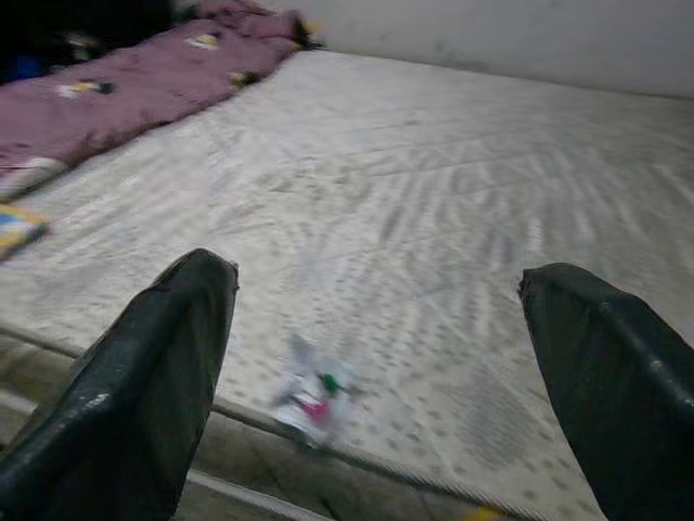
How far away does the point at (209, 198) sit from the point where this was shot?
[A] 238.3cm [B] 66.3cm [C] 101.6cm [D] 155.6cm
[B] 66.3cm
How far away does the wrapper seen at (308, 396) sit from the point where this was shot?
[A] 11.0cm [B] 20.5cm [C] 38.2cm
[C] 38.2cm
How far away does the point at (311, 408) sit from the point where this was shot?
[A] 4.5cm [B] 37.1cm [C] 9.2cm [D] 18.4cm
[B] 37.1cm
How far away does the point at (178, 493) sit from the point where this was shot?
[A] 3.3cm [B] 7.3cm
[B] 7.3cm
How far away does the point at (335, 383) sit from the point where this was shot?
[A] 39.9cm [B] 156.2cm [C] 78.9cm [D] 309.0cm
[A] 39.9cm
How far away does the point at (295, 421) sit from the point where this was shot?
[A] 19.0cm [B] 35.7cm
[B] 35.7cm
